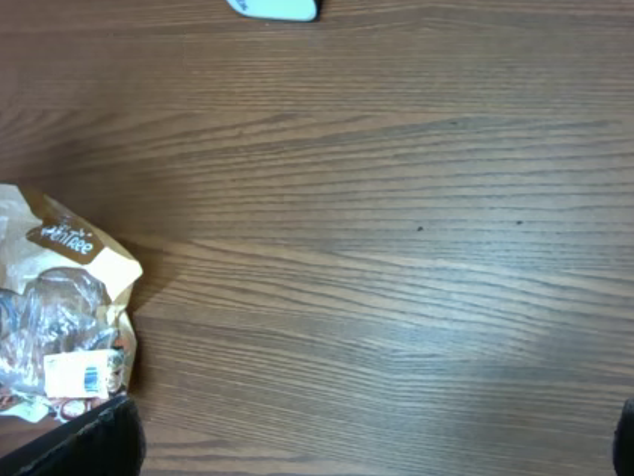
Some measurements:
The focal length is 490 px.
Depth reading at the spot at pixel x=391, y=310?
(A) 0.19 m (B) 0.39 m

B

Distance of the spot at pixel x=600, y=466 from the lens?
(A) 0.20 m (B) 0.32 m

B

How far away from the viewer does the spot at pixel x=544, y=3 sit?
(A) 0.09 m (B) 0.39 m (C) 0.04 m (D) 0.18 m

B

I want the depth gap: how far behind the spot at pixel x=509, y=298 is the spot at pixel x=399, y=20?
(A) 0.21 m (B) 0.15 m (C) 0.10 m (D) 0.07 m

D

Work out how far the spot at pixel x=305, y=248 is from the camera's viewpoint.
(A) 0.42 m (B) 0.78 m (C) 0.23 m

A

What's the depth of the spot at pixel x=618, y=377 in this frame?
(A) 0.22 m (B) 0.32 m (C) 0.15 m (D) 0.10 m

B

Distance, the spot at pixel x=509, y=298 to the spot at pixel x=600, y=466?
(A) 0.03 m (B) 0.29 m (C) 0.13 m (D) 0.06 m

C

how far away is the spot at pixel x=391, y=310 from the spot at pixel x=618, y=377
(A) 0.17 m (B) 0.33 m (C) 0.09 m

A

